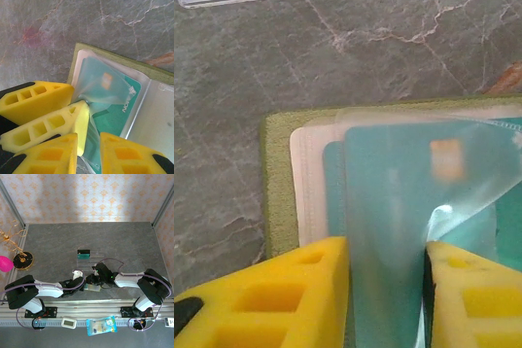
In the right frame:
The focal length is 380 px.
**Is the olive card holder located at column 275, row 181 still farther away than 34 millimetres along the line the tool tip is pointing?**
no

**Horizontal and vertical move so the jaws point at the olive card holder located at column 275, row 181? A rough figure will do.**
30 millimetres left; 14 millimetres up

